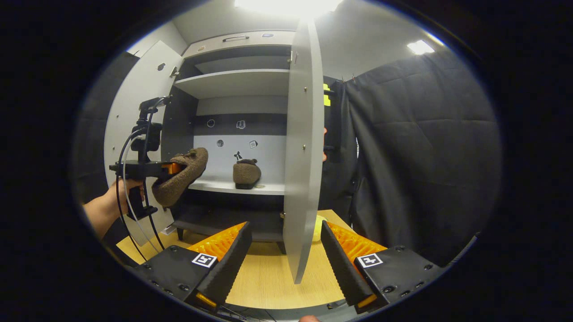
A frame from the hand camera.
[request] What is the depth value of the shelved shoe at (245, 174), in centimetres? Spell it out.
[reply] forty-two centimetres
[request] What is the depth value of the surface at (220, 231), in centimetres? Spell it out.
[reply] forty-two centimetres
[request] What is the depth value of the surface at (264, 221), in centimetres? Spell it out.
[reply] fifty-three centimetres
